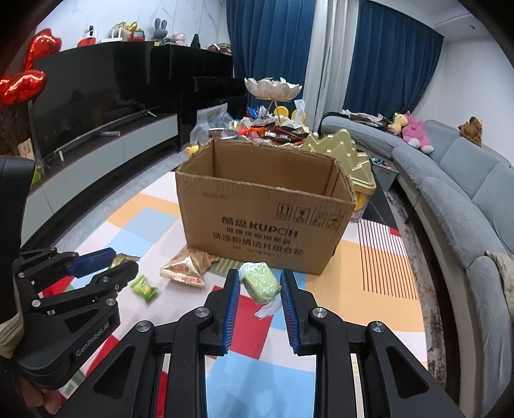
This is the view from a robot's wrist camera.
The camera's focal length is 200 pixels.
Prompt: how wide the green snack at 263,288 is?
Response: 1.9 cm

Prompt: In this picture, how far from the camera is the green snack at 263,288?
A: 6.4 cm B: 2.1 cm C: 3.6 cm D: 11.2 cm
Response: D

